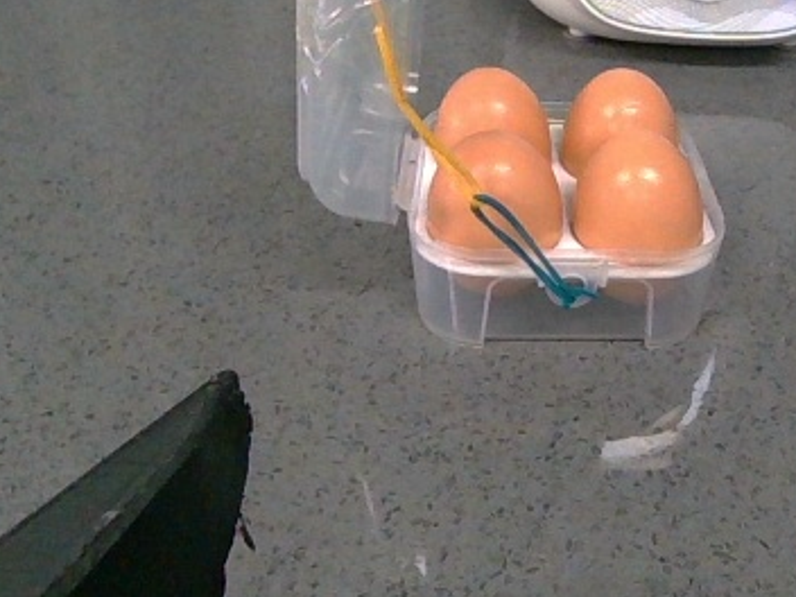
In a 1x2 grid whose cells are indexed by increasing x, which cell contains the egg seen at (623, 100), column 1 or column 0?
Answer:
column 1
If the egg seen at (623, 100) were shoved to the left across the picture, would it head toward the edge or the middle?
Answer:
the middle
